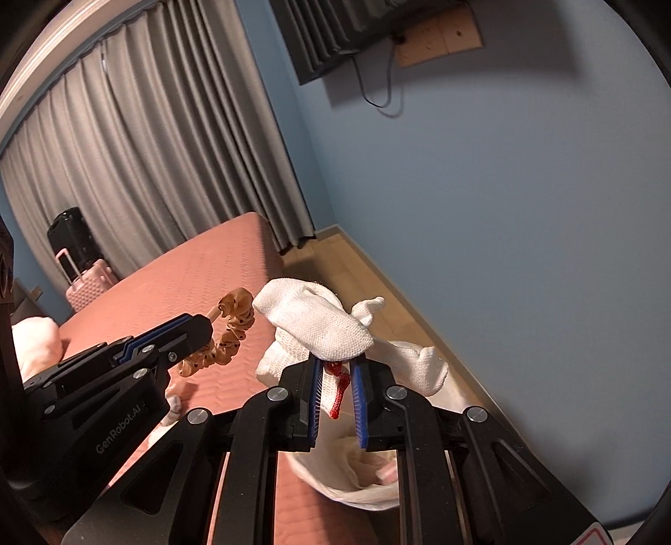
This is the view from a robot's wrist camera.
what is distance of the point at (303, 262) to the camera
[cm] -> 169.8 centimeters
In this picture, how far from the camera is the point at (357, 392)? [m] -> 0.083 meters
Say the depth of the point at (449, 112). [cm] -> 39.1 centimeters
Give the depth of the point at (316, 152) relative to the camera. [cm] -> 147.1 centimeters
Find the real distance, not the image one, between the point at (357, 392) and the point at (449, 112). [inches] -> 20.6 inches
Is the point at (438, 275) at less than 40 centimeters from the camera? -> no
